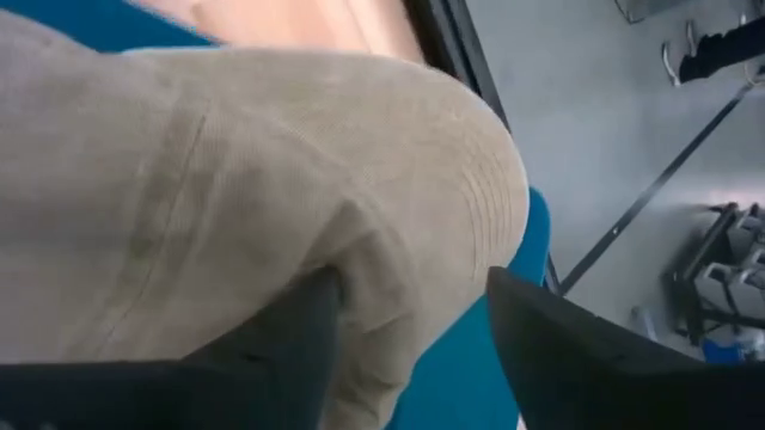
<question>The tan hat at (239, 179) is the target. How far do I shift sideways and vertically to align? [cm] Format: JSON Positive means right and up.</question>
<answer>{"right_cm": -4.3, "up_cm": 3.3}</answer>
